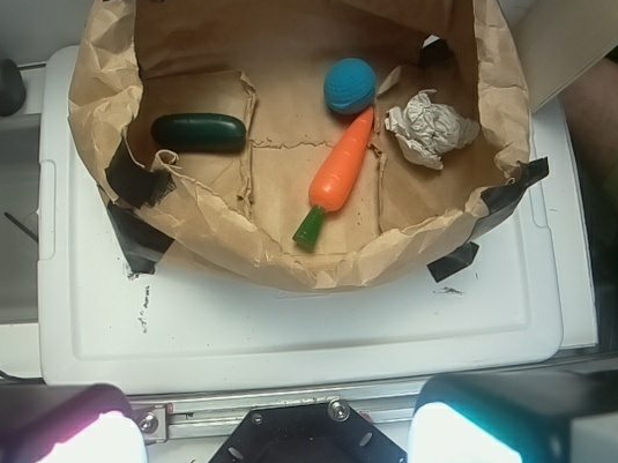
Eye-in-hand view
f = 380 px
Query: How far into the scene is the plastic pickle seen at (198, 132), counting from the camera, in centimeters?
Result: Around 27.8 cm
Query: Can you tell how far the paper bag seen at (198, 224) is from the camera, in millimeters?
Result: Around 175 mm
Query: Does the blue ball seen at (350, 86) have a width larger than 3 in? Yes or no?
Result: No
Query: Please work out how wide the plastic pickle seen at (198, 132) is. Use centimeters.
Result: Around 2.7 cm
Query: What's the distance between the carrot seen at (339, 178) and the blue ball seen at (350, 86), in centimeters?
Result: Around 6.4 cm
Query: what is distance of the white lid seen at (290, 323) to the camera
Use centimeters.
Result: Around 28.4 cm
